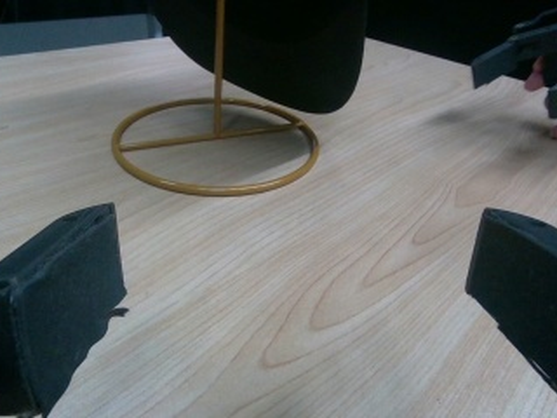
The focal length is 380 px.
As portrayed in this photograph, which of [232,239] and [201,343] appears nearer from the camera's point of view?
[201,343]

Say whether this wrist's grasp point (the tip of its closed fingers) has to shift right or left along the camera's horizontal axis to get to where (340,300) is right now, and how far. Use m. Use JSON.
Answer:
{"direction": "right", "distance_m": 0.025}

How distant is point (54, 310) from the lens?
0.216ft

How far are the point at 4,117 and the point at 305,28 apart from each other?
25.8 centimetres

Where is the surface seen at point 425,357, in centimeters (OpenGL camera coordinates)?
(6.1, -6.2, -16.1)

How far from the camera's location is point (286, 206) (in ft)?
0.78

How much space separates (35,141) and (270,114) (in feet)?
0.64

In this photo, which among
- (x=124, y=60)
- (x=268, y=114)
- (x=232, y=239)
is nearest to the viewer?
(x=232, y=239)

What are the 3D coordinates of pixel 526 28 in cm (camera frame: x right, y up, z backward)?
(21.7, 15.9, -34.1)

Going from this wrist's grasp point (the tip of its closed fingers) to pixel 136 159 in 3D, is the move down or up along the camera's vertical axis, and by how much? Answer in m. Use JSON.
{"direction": "up", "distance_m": 0.043}

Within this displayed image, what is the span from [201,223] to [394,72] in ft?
1.30

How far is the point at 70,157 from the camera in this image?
262 millimetres

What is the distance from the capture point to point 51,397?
6.5 cm

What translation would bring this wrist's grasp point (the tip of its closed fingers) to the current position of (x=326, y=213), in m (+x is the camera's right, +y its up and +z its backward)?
(0.026, 0.005, -0.123)

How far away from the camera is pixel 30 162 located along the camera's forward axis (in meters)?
0.25

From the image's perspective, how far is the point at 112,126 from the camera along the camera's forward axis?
30.8cm

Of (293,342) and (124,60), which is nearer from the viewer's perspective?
(293,342)

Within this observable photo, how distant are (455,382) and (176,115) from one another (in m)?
0.28

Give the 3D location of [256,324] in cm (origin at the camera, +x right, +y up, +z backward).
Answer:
(-1.0, -5.1, -16.5)

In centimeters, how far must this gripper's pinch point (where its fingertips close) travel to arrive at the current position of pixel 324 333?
7.1

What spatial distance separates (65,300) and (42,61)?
466 mm

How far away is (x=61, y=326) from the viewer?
0.07m

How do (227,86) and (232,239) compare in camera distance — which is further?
(227,86)

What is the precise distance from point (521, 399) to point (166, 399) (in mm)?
136

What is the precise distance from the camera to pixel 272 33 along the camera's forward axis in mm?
249

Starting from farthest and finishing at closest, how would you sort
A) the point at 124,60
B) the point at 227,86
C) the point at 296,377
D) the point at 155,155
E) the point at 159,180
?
the point at 124,60 > the point at 227,86 > the point at 155,155 > the point at 159,180 > the point at 296,377

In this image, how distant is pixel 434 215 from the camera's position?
246 millimetres
